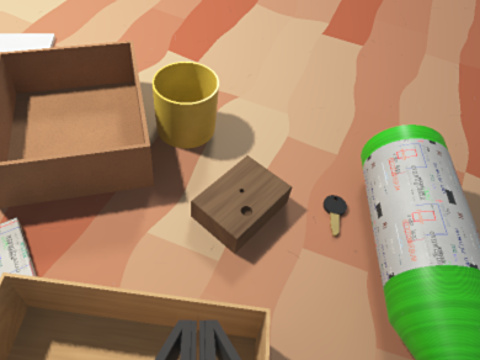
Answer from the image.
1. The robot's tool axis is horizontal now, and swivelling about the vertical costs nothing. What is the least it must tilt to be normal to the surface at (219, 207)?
~90 degrees.
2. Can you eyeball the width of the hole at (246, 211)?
~0.9 cm.
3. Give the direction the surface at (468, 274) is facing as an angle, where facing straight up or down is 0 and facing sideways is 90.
~3 degrees.
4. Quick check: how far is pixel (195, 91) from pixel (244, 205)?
~13.7 cm.
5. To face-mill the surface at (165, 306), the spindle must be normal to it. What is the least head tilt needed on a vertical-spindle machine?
~90 degrees.
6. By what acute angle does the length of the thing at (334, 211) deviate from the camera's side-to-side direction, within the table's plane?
~83 degrees.
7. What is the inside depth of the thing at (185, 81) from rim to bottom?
~4.8 cm.
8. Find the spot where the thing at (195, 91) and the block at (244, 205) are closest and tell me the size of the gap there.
~4.7 cm.
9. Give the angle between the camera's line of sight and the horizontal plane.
~52 degrees.
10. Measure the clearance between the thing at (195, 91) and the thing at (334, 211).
~11.7 cm.
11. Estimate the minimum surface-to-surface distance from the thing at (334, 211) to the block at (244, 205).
~3.0 cm.
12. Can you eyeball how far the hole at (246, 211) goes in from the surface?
~0.5 cm.
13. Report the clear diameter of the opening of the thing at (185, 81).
~5.5 cm.
